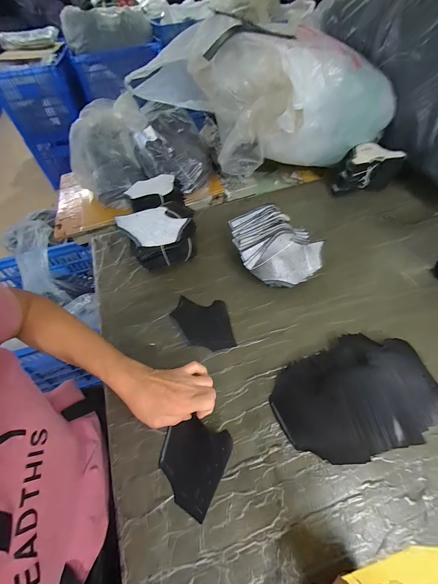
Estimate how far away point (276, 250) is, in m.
0.488
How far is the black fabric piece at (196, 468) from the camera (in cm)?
34.4
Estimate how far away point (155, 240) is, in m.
0.487
